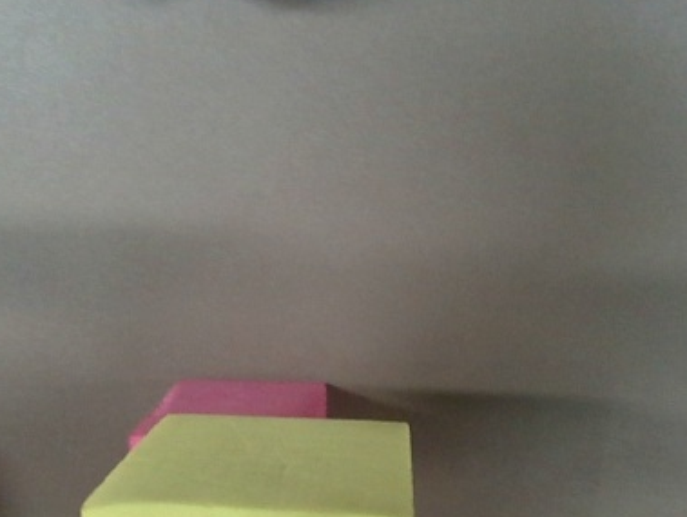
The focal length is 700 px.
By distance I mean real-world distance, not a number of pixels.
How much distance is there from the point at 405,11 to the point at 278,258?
0.097m

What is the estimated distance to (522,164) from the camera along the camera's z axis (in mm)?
258

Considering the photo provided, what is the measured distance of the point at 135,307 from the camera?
27.2 centimetres

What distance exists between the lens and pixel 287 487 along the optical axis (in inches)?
5.46

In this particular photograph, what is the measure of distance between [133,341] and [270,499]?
0.159 metres

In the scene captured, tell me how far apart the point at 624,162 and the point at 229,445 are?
0.175 metres

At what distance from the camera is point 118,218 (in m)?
0.267

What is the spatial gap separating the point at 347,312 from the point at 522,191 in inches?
3.05

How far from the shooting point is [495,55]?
0.830 ft

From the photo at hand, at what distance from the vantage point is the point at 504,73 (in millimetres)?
254

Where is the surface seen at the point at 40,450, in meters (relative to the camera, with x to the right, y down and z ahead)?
(-0.128, 0.081, 0.284)

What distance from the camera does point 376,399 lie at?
0.273 m

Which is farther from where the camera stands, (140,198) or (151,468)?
(140,198)

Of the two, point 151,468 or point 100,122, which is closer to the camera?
point 151,468

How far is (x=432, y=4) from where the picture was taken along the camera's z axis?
251 mm

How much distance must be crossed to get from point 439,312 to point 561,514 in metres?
0.097

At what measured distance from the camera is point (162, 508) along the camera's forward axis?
0.128 meters

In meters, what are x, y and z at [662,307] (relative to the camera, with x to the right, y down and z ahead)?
(0.117, 0.018, 0.263)

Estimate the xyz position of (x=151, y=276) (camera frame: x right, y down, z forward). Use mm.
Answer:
(-75, 7, 270)

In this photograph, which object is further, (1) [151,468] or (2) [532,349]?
(2) [532,349]

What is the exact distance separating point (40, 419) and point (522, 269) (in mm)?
203
